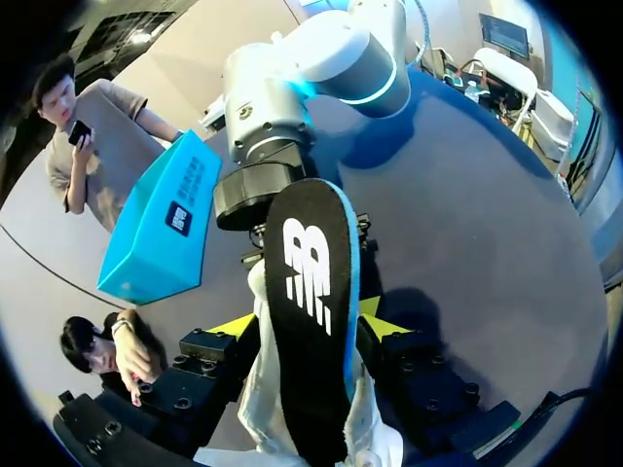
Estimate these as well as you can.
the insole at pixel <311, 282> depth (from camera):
9.5 cm
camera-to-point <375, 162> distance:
28.8 cm
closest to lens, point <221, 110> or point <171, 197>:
point <171, 197>
